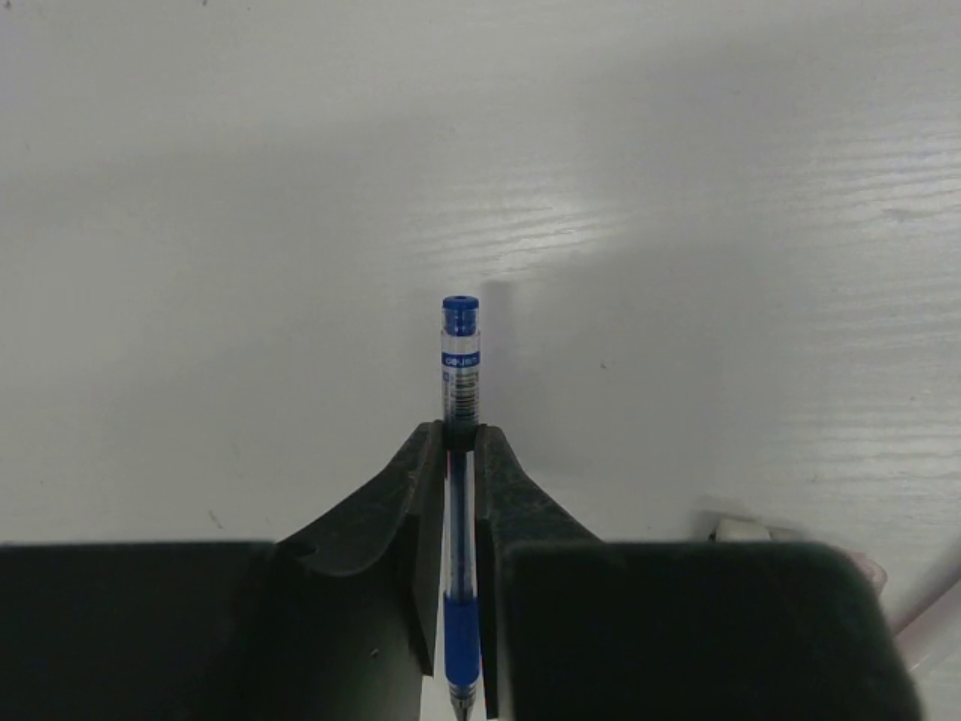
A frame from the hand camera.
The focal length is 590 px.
Quick check: fingertips to the small dark blue cap near <458, 307>, along the approach axis, how far in meters? A rough figure will do.
It's 0.01 m.
distance from camera to the light blue pen in meters? A rough figure will do.
Roughly 0.13 m from the viewpoint.
